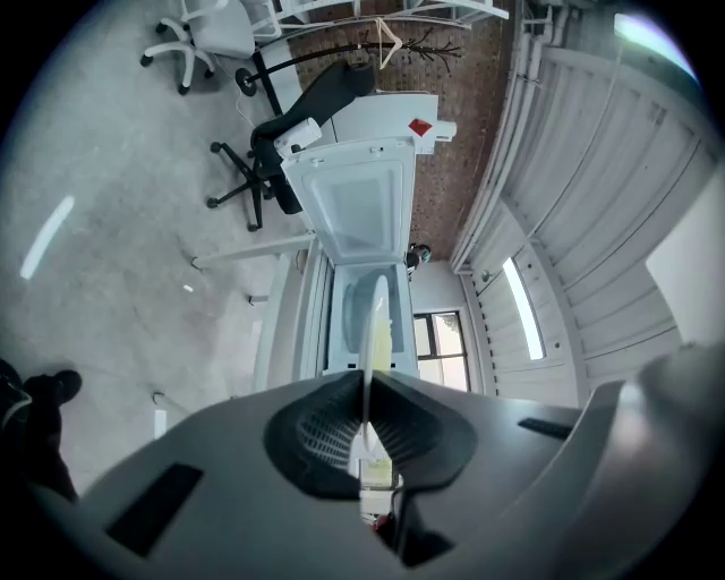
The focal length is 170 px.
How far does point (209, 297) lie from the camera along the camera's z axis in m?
0.746

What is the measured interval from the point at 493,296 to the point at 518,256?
2.944 feet

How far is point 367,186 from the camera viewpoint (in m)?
0.304

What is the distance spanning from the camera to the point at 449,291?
130.77 inches

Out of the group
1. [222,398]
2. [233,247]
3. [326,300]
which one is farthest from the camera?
[233,247]

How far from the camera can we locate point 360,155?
9.72 inches

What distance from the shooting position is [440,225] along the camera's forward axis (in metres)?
2.738

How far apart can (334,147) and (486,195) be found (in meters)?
2.564

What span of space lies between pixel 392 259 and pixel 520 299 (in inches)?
73.40

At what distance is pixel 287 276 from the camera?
0.627 metres

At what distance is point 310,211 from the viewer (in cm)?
34.1

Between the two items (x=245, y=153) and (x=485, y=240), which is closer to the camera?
(x=245, y=153)

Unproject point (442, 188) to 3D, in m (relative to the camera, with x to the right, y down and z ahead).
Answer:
(1.101, -1.392, 2.120)

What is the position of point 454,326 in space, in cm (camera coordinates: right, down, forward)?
(183.0, 83.1, 320.0)

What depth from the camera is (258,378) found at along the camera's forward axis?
42.1 centimetres

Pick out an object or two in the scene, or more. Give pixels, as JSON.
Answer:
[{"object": "plate", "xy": [374, 323]}]

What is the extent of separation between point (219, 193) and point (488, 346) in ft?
13.097

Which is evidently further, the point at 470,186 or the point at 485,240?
the point at 485,240
